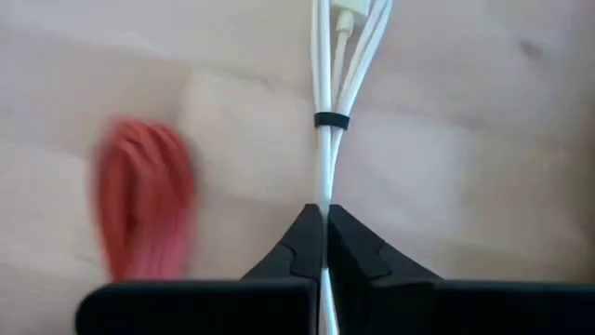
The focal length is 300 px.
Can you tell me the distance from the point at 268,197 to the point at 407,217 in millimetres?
55

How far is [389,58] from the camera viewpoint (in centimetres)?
12.6

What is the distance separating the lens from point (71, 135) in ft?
0.422

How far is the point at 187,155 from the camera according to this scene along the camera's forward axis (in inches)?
4.80

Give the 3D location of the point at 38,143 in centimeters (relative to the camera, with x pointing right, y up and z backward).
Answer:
(-11.1, 1.0, -12.9)

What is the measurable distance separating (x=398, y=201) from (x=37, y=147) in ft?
0.502

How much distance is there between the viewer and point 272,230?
0.120m

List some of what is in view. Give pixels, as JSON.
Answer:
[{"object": "black tie", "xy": [324, 120]}, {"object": "thin white USB cable", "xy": [324, 84]}]

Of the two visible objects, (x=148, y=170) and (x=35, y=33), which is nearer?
(x=148, y=170)

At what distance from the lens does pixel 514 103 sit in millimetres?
120

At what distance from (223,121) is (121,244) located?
60mm

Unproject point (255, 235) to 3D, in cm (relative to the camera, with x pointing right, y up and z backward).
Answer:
(-1.6, -2.7, -12.0)

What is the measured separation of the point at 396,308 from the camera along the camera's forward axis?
49 millimetres

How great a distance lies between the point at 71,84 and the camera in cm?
13.2

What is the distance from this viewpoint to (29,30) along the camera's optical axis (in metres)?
0.136

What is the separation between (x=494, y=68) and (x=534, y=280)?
8.4 cm

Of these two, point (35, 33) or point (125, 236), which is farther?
point (35, 33)
